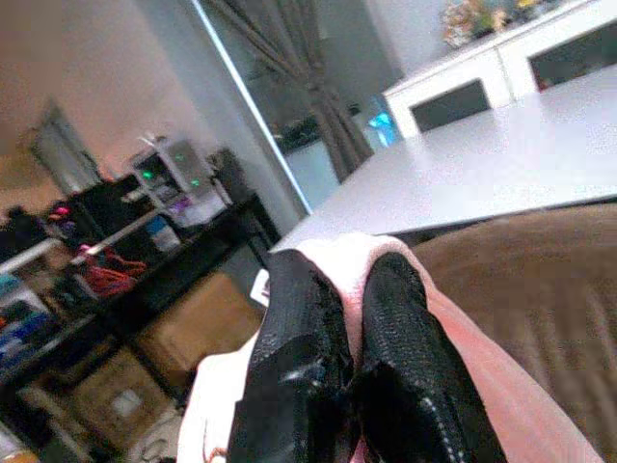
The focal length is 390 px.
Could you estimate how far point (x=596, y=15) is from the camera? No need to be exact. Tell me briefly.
Close to 92 cm.
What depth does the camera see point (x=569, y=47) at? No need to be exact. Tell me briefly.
Depth: 97 cm.
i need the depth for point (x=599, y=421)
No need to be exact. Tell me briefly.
Roughly 43 cm.
